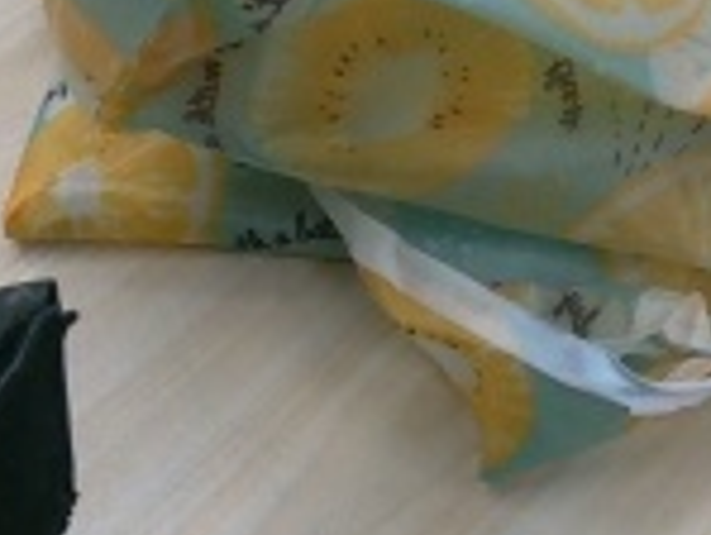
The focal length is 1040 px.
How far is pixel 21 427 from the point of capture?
8.7 centimetres

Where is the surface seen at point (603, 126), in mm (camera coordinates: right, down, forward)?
(38, -21, 158)

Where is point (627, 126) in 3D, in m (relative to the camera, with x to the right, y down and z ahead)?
(0.041, -0.021, 0.158)

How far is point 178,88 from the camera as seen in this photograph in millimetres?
147

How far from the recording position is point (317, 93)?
151mm

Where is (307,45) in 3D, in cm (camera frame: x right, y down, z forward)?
(-0.7, -3.0, 14.2)

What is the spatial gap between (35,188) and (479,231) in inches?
3.28

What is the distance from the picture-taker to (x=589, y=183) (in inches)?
6.46

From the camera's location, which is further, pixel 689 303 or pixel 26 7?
pixel 26 7

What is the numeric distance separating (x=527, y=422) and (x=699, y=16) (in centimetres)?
6.5

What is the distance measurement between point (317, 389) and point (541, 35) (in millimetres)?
83

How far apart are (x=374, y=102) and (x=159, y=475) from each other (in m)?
0.074

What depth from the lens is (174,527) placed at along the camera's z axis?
0.172 metres

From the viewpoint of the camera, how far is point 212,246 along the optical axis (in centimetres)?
19.7

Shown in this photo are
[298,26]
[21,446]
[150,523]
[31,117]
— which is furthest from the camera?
[31,117]

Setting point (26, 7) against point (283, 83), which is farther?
point (26, 7)

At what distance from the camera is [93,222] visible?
195 mm

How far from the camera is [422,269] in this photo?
16.5 cm

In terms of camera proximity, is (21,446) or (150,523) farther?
(150,523)

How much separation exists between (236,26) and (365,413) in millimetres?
77

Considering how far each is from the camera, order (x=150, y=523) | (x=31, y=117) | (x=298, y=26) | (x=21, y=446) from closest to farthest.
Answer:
(x=21, y=446), (x=298, y=26), (x=150, y=523), (x=31, y=117)

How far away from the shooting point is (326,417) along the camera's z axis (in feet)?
0.598

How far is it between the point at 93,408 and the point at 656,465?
98 millimetres
